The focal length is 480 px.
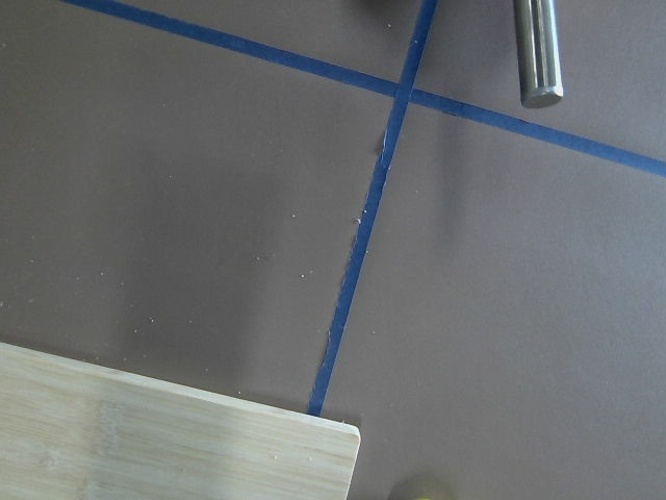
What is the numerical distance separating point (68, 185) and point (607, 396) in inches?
16.37

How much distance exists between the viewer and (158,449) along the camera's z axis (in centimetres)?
33.1

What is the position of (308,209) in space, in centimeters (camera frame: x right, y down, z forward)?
(-1.8, -2.7, 34.0)

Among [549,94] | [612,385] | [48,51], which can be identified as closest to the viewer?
[549,94]

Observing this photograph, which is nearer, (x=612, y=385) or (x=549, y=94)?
(x=549, y=94)

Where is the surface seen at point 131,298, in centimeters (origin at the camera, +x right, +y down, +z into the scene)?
(-14.3, 3.5, 34.0)

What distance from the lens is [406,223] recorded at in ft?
1.123

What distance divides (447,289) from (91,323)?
0.254m

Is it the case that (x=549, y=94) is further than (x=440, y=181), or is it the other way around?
(x=440, y=181)

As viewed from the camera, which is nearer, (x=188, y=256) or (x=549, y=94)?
(x=549, y=94)

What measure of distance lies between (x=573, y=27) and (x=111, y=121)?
0.330m

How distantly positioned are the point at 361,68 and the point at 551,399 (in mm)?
275

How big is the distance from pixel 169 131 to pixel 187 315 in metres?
0.129

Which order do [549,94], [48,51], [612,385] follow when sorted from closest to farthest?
[549,94]
[48,51]
[612,385]

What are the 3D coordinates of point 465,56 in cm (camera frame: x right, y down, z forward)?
(9.2, -13.4, 33.7)

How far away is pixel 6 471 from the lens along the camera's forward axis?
1.075 feet

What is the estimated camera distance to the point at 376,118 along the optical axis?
13.29 inches

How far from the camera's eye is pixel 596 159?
34.4 cm

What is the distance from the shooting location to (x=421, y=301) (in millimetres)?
345

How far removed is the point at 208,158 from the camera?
1.103 feet

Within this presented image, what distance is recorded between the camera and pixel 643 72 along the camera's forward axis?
0.342 metres

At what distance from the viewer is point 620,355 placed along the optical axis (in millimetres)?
353

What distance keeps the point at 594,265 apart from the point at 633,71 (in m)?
0.141
